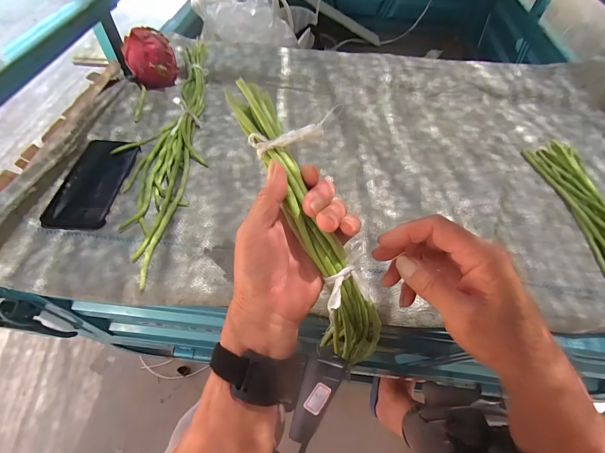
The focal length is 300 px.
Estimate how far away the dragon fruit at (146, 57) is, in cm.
61.1
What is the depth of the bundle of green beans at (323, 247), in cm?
27.5
